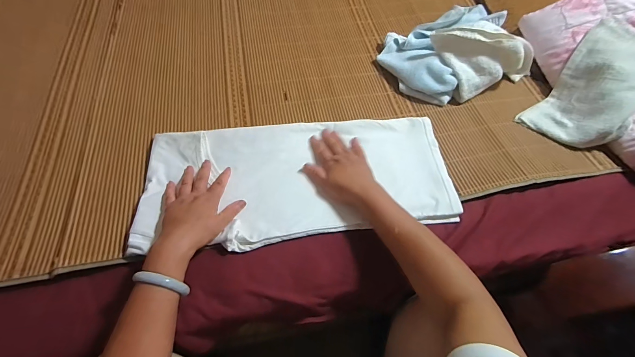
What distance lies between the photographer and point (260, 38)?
0.78 metres

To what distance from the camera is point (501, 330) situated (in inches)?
13.57

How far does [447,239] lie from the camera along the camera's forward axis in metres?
0.53

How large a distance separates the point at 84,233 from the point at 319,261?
1.256 feet

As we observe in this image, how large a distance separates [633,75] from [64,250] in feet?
3.50

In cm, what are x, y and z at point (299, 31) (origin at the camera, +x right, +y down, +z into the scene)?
(-4.6, -38.4, 80.1)

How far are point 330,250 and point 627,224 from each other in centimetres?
55.1

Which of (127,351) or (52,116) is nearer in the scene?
(127,351)

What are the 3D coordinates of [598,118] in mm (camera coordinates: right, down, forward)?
(551, -119, 601)

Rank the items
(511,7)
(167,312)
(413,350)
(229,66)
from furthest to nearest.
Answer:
(511,7)
(229,66)
(413,350)
(167,312)

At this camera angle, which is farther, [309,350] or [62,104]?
[309,350]

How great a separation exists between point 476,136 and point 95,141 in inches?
29.76

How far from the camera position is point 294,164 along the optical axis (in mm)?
582

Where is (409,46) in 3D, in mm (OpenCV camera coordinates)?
(218, -311, 724)

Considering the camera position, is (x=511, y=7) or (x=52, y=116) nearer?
(x=52, y=116)

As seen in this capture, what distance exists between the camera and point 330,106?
67.3 centimetres

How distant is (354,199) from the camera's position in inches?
20.11

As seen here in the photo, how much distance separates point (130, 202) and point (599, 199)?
2.808 feet

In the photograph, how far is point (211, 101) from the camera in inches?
25.72

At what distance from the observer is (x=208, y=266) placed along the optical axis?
1.553 feet

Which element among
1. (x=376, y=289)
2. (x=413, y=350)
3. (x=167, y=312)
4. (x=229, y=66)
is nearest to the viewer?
(x=167, y=312)

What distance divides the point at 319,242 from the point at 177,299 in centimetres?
22.0

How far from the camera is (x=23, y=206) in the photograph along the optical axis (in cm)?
50.0
